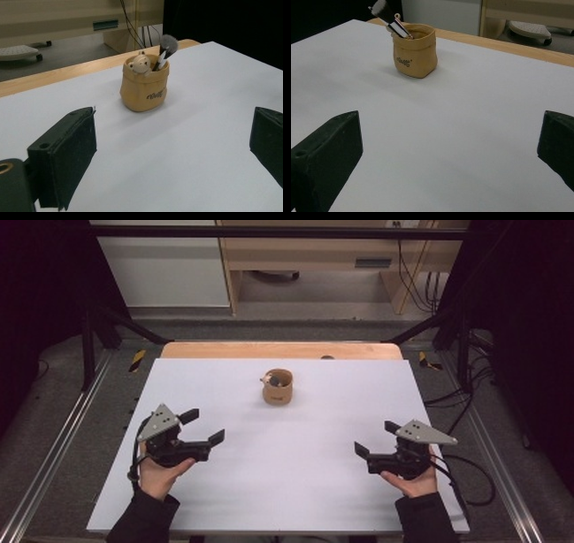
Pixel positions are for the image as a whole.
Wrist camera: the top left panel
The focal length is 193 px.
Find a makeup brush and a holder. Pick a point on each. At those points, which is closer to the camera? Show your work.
Makeup brush: at (165, 48), depth ≈ 25.2 cm
Holder: at (144, 87), depth ≈ 30.7 cm
Depths: 25.2 < 30.7
Closer: makeup brush
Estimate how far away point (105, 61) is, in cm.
52.6
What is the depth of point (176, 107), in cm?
36.0
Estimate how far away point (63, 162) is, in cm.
6.8
